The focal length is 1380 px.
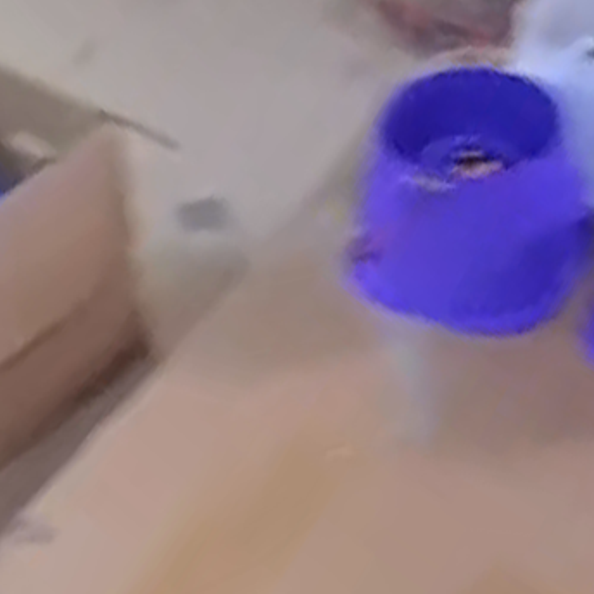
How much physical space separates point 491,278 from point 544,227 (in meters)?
0.05

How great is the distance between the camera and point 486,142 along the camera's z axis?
2.609 feet

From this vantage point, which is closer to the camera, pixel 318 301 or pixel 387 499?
pixel 387 499

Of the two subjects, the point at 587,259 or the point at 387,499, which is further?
the point at 587,259

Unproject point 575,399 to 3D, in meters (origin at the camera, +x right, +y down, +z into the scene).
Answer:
(0.151, 0.055, 0.743)

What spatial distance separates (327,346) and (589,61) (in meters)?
0.24

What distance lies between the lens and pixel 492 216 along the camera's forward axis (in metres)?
0.80

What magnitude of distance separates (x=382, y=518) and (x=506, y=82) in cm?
26.1

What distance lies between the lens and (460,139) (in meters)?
0.80

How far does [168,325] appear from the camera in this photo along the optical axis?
194.9 cm

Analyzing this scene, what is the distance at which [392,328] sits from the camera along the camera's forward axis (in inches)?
31.58

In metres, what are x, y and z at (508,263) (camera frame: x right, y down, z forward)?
(0.123, -0.020, 0.801)

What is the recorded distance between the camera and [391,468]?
0.75 meters

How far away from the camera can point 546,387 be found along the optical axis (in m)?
0.75

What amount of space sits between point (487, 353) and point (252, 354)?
0.490 feet

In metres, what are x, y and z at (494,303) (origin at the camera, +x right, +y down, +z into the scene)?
(0.114, 0.003, 0.794)

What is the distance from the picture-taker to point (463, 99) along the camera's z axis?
0.80m

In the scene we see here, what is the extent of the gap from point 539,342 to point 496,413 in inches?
2.00

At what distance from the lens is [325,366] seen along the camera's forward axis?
797mm

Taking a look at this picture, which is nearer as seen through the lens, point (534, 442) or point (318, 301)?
point (534, 442)

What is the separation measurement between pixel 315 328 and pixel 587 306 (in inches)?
6.57
